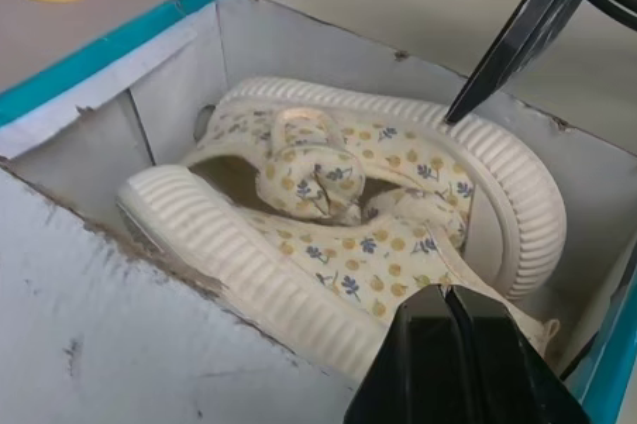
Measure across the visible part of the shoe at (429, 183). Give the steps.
Real span ≈ 14.7 cm
Edges: (218, 104), (564, 234)
Apparent span = √((564 - 218)² + (234 - 104)²) = 370 px
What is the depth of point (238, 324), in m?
0.136
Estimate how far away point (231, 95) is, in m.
0.226
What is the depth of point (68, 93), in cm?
19.2
